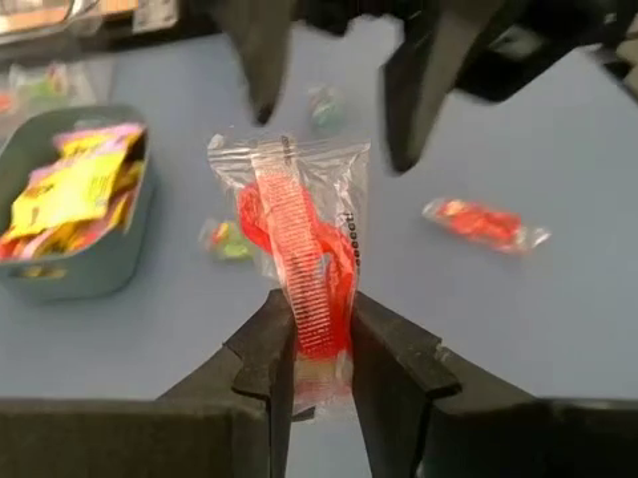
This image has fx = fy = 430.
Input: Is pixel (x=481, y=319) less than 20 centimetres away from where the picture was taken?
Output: no
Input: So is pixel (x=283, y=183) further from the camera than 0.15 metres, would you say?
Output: no
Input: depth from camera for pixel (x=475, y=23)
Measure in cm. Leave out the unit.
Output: 15.4
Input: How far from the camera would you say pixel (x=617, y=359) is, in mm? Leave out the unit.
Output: 251
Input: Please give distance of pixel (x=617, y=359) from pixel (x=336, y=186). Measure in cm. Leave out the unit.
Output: 23.2
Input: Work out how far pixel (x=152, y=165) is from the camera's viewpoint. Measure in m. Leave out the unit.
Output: 0.336
